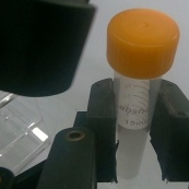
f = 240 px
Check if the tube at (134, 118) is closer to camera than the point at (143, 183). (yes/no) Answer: yes
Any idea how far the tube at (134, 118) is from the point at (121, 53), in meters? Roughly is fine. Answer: About 0.03 m apart.
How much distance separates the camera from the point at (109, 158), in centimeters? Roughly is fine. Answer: Approximately 8 cm.
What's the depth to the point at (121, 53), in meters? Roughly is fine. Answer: The camera is 0.06 m from the point at (121, 53).
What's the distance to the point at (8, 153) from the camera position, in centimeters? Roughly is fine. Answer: 20 cm, roughly.
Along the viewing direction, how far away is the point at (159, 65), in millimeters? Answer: 61 mm, roughly.
